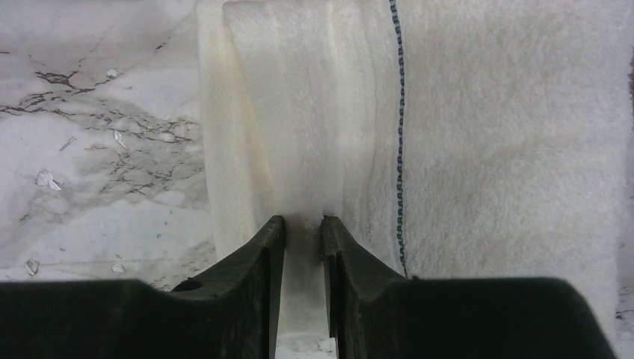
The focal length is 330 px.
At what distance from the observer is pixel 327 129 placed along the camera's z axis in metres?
0.15

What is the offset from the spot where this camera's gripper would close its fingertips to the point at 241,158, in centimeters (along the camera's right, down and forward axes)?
(-2.9, -2.9, 0.2)

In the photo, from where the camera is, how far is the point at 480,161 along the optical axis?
0.503ft

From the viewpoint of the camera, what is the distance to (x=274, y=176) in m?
0.15

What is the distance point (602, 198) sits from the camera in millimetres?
160

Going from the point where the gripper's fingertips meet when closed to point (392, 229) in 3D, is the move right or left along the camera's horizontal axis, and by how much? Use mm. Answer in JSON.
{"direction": "right", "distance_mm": 43}

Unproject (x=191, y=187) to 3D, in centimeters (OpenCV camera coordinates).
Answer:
(-6.1, 0.3, 15.4)

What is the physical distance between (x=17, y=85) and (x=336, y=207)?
153 mm

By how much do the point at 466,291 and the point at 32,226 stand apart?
0.20 m

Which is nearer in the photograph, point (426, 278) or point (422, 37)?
point (422, 37)

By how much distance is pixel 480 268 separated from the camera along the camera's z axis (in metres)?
0.16

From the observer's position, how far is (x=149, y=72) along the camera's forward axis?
0.14 metres

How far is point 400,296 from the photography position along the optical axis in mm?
37

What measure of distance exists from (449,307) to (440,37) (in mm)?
141

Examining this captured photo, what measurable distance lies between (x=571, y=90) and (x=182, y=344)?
182 mm

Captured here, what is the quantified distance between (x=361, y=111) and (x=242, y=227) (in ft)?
0.26

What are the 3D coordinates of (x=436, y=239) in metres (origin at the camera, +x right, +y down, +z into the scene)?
(0.058, 0.029, 0.161)

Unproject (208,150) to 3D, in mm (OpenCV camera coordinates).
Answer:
(-52, -14, 151)

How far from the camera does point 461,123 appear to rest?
0.15m

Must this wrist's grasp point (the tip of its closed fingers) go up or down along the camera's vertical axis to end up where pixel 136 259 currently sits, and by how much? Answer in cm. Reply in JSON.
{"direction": "down", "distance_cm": 2.1}

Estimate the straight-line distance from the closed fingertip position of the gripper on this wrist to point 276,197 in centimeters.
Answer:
1.8

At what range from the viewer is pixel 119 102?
146 mm

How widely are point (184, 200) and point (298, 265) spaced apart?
0.06 metres

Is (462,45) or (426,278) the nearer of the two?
(462,45)
